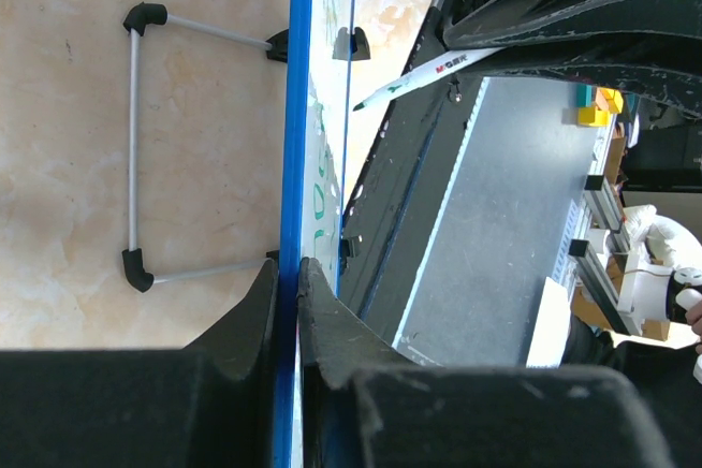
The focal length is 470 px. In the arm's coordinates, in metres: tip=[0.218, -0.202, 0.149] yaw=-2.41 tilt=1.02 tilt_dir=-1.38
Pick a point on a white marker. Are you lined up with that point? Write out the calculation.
White marker: at (454, 60)
Where the gripper would land if lowered vertically: (128, 236)
Gap right in the image ≈ 0.111 m
Gap up in the image ≈ 0.088 m
Image right, in the arm's axes = (cos(yaw), sin(yaw)) = (cos(-2.41), sin(-2.41)) = (-0.744, -0.668)
Image up, in the arm's axes = (-sin(yaw), cos(yaw)) = (0.668, -0.744)
Move = gap right * image right + gap up * image up = 0.111 * (-0.744, -0.668) + 0.088 * (0.668, -0.744) = (-0.024, -0.140) m
Target = tip + move = (0.218, -0.202) + (-0.024, -0.140) = (0.194, -0.342) m
Distance to move = sqrt((-0.024)^2 + (-0.140)^2) = 0.142 m
Lined up (within 0.02 m)? 0.142 >= 0.02, so no
